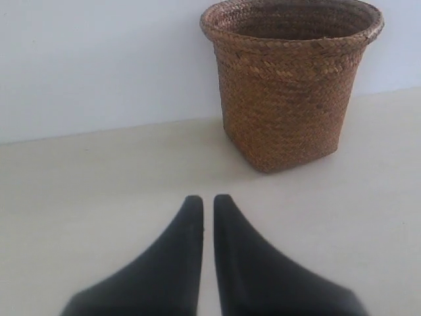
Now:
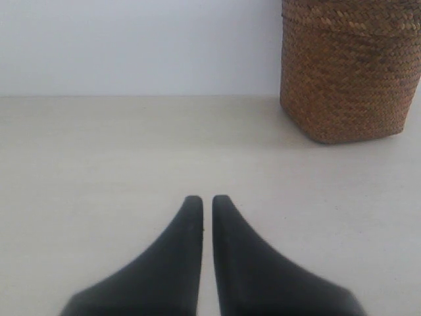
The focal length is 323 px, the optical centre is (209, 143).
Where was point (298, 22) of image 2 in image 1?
[229, 66]
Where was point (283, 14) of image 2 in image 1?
[215, 54]
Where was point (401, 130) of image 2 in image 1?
[336, 149]
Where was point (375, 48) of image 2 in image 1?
[303, 91]
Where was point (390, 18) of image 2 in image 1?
[313, 65]
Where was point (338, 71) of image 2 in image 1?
[272, 112]
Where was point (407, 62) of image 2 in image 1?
[334, 98]
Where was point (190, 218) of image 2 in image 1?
on the gripper
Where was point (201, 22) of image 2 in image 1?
[134, 57]
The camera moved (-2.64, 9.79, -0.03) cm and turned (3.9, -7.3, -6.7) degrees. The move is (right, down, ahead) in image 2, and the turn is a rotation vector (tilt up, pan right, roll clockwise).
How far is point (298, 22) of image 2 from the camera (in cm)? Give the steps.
Same point in image 1: (229, 66)
Lens distortion: small
With the camera's turn undone = (229, 66) rotated by (-3.9, 7.3, 6.7) degrees = (278, 93)
Parallax in y = 93 - 22 = 71 px
Pixels from centre = 93 - 143 = -50 px
Depth = (focal length * move down - pixels from centre * move ahead) / parallax = (323 * 9.79 - (-50) * (-0.03)) / 71 = (3162.17 - 1.5) / 71 = 3160.67 / 71 = 44.5 cm
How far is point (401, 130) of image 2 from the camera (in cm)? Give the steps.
Same point in image 1: (336, 149)
Lens distortion: small
With the camera's turn undone = (336, 149) rotated by (-3.9, 7.3, 6.7) degrees = (384, 190)
Parallax in y = 190 - 130 = 60 px
Pixels from centre = 190 - 143 = 47 px
Depth = (focal length * move down - pixels from centre * move ahead) / parallax = (323 * 9.79 - 47 * (-0.03)) / 60 = (3162.17 - (-1.41)) / 60 = 3163.58 / 60 = 52.7 cm
